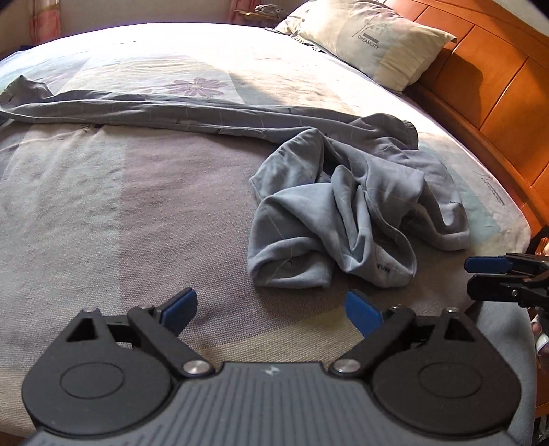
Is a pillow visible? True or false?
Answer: True.
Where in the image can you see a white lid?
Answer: Not in this picture.
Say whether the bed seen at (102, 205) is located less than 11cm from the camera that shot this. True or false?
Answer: False.
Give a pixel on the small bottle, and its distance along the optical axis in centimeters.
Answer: Not found.
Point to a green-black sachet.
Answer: Green-black sachet not visible.
